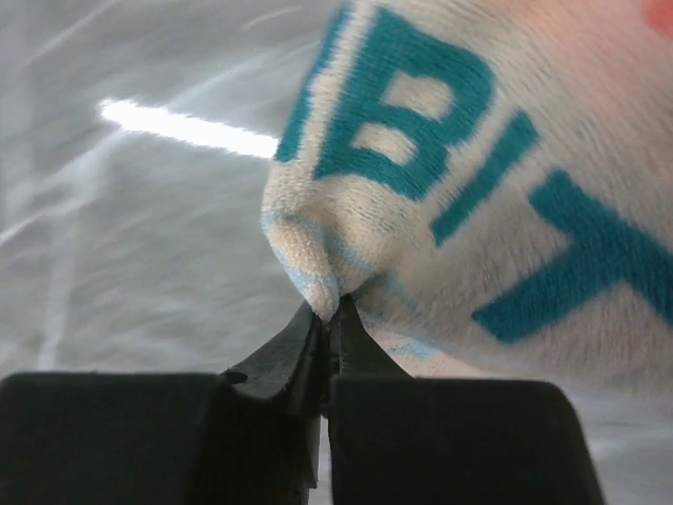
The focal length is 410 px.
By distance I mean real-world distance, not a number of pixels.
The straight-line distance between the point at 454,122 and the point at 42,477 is 107 millimeters.
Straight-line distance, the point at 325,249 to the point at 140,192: 70 millimeters.
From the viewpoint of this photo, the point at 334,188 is 124 millimeters away.
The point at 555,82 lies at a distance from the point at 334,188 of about 64 millimeters.
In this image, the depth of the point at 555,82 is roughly 100 millimeters.
